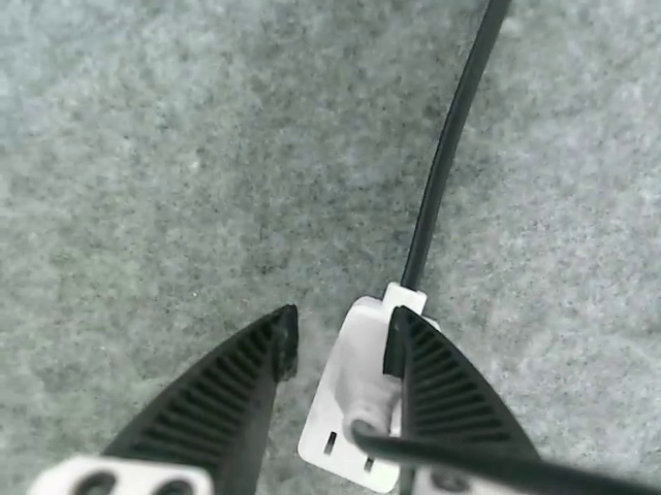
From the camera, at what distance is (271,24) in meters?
0.129

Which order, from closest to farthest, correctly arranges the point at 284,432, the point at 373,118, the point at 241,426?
the point at 241,426, the point at 373,118, the point at 284,432

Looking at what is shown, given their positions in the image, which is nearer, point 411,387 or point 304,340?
point 411,387

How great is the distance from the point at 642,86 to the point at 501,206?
0.175 ft

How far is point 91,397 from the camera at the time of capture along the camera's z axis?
0.151 meters

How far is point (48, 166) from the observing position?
13.5 cm

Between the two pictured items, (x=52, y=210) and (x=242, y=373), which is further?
(x=52, y=210)

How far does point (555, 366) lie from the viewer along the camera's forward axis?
0.156 meters

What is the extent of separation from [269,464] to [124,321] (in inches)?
2.68

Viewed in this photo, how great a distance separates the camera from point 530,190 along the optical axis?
144 mm

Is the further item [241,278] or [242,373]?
[241,278]

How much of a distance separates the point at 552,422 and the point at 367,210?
0.097 metres

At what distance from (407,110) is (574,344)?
0.094m

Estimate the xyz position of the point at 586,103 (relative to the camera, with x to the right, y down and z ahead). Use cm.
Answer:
(7.7, -4.1, 13.8)

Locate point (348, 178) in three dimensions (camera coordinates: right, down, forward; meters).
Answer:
(0.007, -0.019, 0.140)

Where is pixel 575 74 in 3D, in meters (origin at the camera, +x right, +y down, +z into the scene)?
(0.072, -0.049, 0.136)

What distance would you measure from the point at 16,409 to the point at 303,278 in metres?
0.102

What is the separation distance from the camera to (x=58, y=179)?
0.447ft

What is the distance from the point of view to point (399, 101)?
0.135 metres

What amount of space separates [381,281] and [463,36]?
7.5cm

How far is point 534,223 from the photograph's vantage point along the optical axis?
146mm

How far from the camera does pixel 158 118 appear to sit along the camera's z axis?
0.438ft

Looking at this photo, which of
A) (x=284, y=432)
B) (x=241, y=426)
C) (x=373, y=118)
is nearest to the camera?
(x=241, y=426)
